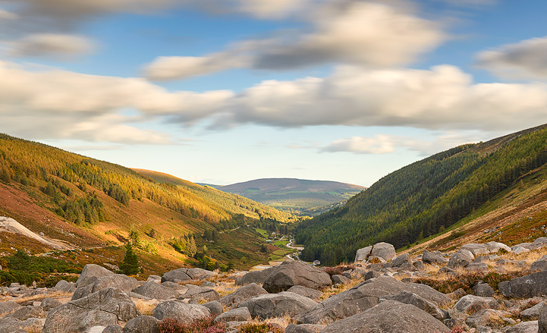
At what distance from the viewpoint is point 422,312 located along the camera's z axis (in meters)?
12.2

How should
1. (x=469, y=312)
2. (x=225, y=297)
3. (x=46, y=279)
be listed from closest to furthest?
(x=469, y=312) → (x=225, y=297) → (x=46, y=279)

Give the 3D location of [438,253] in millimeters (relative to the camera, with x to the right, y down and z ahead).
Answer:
(21027, 11197, 43142)

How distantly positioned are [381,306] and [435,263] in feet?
107

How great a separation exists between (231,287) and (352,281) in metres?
15.3

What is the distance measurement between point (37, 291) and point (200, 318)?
133ft

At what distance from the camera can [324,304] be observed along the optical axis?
60.9ft

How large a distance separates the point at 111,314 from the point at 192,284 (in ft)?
106

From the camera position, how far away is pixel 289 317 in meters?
19.5

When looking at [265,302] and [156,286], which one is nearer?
[265,302]

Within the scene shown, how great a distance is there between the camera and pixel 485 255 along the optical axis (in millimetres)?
41180

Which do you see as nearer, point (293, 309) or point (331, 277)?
point (293, 309)

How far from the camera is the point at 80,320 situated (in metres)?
20.5

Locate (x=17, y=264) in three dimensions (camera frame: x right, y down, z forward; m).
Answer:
(-50.35, 19.48, 70.99)

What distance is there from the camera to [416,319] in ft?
38.0

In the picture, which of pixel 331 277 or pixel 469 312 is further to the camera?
pixel 331 277

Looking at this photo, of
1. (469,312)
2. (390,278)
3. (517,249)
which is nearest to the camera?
(469,312)

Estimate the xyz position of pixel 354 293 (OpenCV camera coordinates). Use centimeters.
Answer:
(449, 698, 1877)

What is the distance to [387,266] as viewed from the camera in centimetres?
4215

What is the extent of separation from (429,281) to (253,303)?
14595 mm

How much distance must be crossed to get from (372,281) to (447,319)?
17.4 feet

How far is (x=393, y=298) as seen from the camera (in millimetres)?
16031

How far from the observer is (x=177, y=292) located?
37.9m
